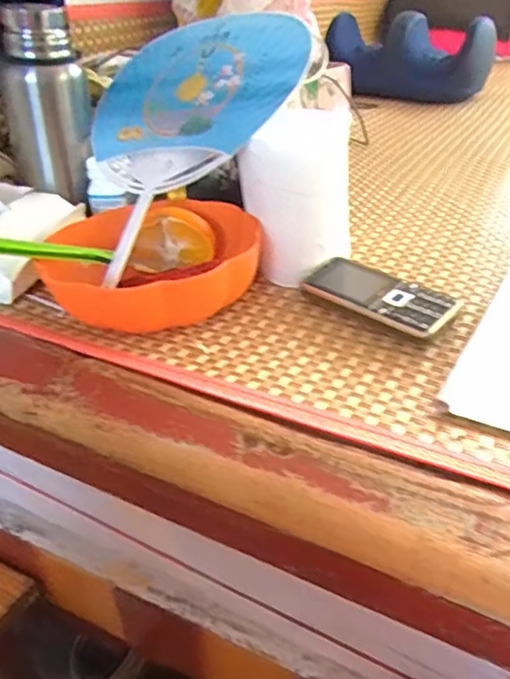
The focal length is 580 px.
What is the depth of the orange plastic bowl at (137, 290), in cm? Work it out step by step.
Edge pixels: (37, 274), (262, 236)
True size across the line of sight ≈ 19.4 cm
Size in the image = √((262 - 37)² + (274 - 236)²) = 228 px
Distance from the camera = focal length · true size / size in the image = 580 · 19.4 / 228 = 49.4 cm
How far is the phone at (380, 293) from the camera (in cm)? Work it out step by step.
Edge pixels: (312, 271), (448, 323)
True size across the line of sight ≈ 11.6 cm
Size in the image = √((448 - 312)² + (323 - 271)²) = 146 px
Distance from the camera = focal length · true size / size in the image = 580 · 11.6 / 146 = 46.1 cm
